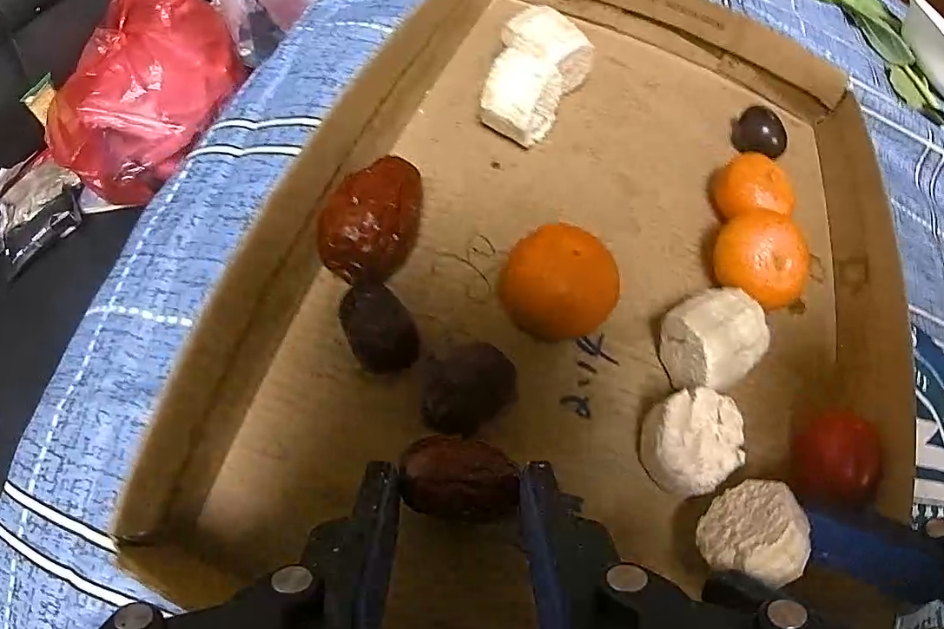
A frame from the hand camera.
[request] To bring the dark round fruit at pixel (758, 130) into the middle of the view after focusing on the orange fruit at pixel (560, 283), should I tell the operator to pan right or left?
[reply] right
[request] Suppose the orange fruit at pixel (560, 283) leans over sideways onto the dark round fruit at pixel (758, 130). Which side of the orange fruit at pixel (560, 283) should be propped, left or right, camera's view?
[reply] right
